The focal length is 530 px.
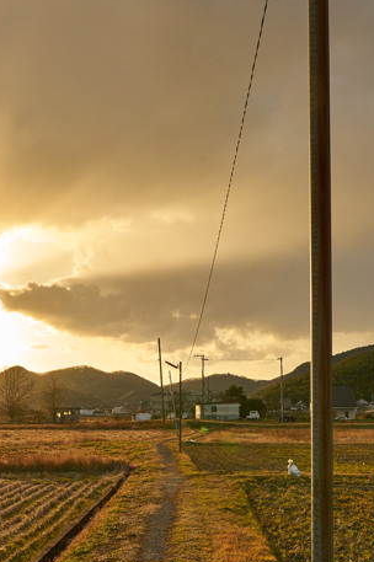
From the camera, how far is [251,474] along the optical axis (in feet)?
101

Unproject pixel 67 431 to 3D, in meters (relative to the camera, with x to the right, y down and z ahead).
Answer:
(-17.83, 22.83, 74.06)

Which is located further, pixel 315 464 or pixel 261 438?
pixel 261 438

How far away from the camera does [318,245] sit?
5755 mm

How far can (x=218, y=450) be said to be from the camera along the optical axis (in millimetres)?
47176

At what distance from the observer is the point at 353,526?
17.6 m

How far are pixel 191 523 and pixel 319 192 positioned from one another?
14394 mm

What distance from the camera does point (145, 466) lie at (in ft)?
112

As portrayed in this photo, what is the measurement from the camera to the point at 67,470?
110 feet

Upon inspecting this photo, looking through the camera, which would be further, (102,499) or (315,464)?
(102,499)

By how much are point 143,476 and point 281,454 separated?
19127 mm

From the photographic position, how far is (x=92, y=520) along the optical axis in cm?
1810

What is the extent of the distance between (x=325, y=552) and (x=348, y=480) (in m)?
27.0

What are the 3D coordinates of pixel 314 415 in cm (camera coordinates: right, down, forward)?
(122, 138, 522)

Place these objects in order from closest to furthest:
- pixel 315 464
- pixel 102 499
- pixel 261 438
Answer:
pixel 315 464, pixel 102 499, pixel 261 438

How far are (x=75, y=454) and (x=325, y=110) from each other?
4187cm

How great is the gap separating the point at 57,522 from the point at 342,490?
15.0 m

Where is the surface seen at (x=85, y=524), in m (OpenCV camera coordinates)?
(-3.65, 8.94, 17.56)

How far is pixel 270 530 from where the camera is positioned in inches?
656

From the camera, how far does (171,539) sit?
581 inches

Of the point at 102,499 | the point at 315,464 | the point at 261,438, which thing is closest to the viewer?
the point at 315,464

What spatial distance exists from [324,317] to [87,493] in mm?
22539
